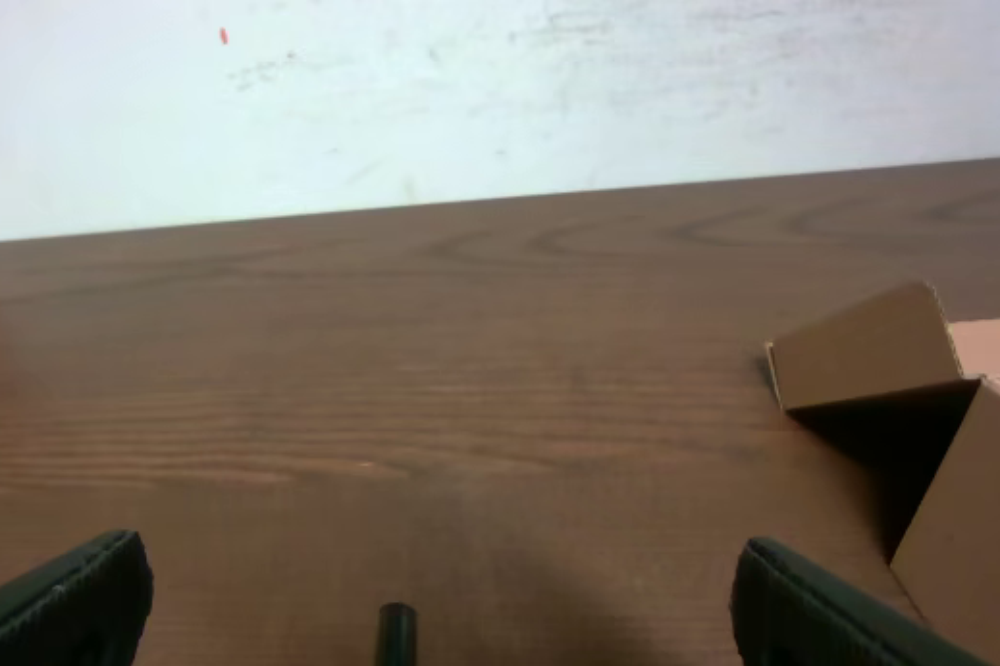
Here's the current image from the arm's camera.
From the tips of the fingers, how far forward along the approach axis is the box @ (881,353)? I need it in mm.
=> 148
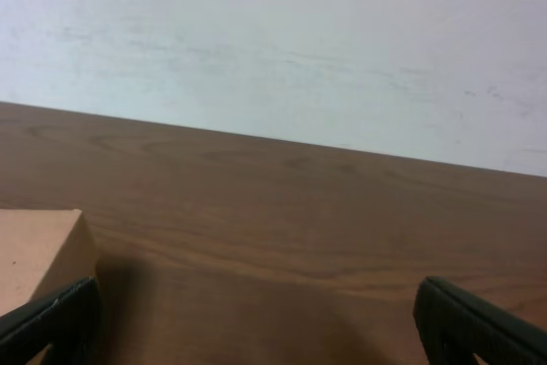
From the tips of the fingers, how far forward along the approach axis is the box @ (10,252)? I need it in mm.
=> 86
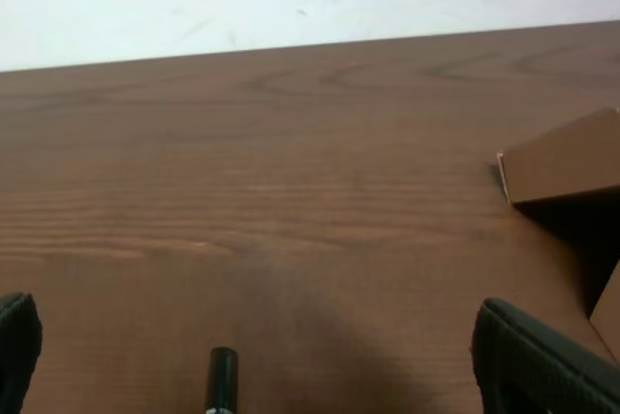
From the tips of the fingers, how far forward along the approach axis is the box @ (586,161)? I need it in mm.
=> 145
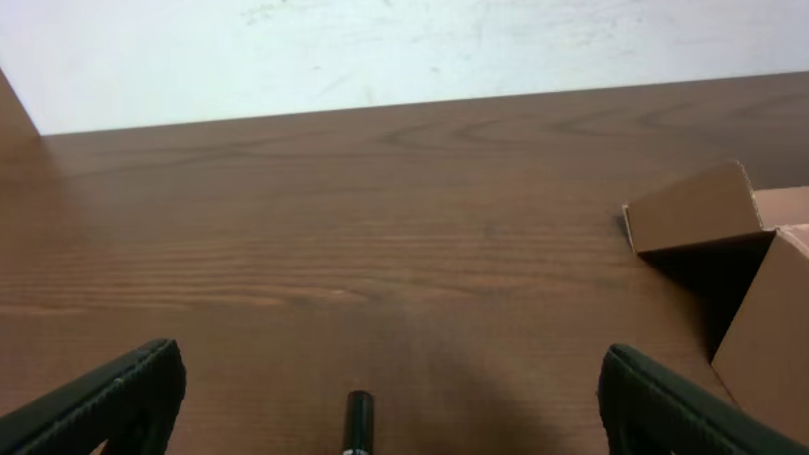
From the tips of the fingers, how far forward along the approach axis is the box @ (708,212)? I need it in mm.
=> 146
